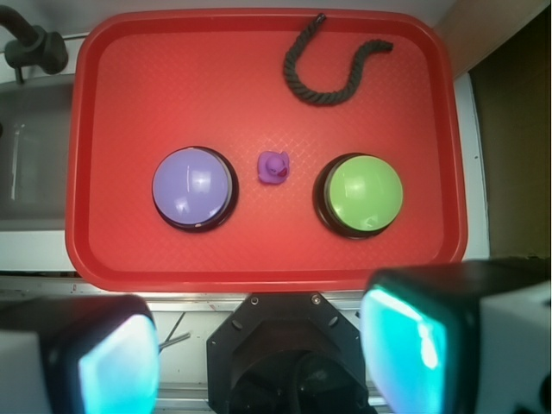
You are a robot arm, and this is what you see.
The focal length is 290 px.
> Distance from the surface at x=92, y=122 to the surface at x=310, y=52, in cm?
Around 25.2 cm.
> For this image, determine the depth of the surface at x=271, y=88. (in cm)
About 30.8 cm.
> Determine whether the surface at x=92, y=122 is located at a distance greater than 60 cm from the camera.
no
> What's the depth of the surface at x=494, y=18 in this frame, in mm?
I'd estimate 235 mm.
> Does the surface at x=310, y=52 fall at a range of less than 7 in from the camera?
no
